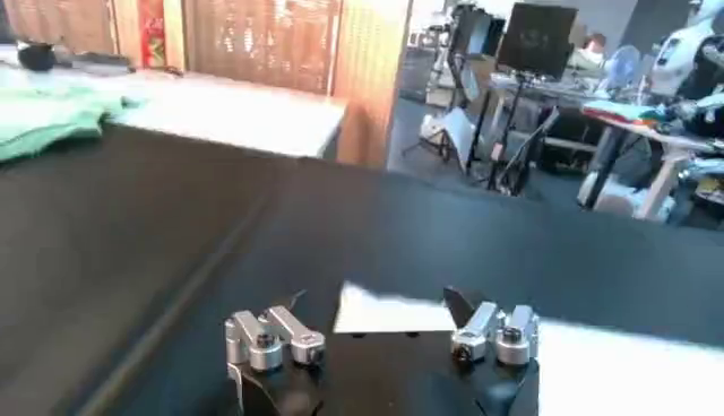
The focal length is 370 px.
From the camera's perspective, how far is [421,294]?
33.3 centimetres

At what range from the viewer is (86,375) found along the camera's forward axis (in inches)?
8.57

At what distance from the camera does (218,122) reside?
72.1cm

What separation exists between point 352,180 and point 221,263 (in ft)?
0.85

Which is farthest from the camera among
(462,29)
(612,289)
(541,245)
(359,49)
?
(462,29)

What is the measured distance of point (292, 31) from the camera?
49.52 inches

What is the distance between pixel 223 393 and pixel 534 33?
2395 millimetres

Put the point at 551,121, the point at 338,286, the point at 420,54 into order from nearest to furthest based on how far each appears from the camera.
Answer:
the point at 338,286
the point at 551,121
the point at 420,54

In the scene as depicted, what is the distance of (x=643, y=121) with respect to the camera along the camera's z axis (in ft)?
5.48

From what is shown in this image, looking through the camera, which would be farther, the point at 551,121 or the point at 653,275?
the point at 551,121

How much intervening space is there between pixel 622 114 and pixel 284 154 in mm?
1795

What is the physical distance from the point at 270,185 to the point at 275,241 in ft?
0.45

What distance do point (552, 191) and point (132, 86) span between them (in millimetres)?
3356

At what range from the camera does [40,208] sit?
0.37 metres

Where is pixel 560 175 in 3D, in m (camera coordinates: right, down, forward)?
(2.063, -0.337, 3.813)

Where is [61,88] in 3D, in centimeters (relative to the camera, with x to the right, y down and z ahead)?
(-58.6, -23.6, 73.0)

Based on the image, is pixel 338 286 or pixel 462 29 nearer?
pixel 338 286

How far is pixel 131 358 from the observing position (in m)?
0.23

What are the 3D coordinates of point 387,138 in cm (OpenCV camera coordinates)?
(7.7, -19.2, 102.4)

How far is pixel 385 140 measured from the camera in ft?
3.37

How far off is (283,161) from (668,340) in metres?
0.50

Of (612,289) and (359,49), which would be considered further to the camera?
(359,49)

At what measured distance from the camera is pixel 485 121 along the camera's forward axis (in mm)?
3669
